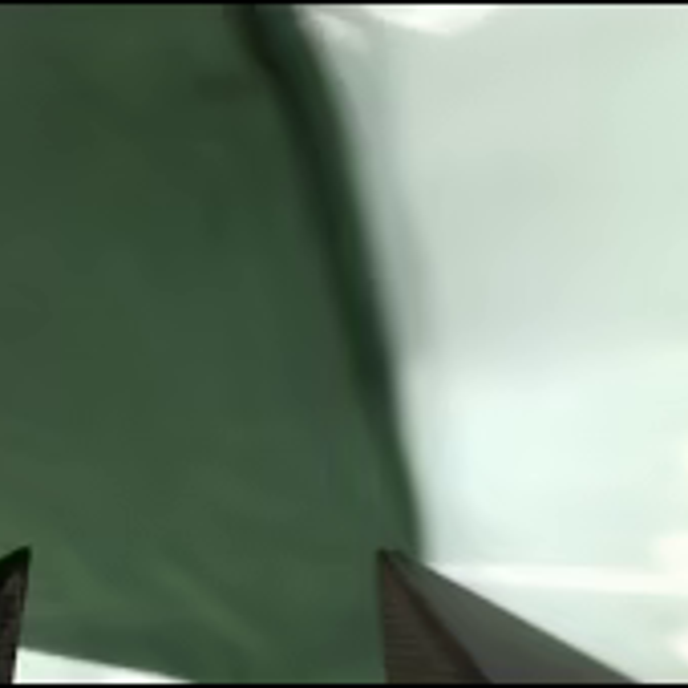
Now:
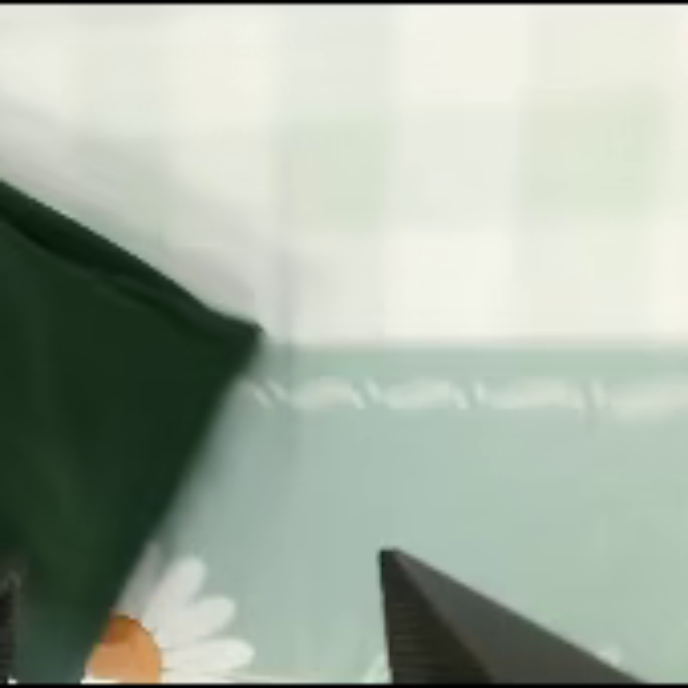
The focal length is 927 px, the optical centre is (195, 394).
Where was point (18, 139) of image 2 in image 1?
out of view
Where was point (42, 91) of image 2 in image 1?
out of view
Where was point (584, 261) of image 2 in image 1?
out of view
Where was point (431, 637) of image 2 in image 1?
on the gripper
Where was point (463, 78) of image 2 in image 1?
out of view
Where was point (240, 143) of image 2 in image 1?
out of view
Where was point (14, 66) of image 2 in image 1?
out of view
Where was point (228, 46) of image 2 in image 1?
out of view
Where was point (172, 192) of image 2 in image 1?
out of view
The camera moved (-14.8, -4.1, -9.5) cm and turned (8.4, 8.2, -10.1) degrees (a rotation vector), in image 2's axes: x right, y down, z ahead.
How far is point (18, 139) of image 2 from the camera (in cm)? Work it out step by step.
In image 1: out of view, so can't triangulate
Depth ≈ 37.2 cm
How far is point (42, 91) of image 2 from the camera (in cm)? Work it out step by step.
In image 1: out of view, so can't triangulate
Depth ≈ 36.4 cm
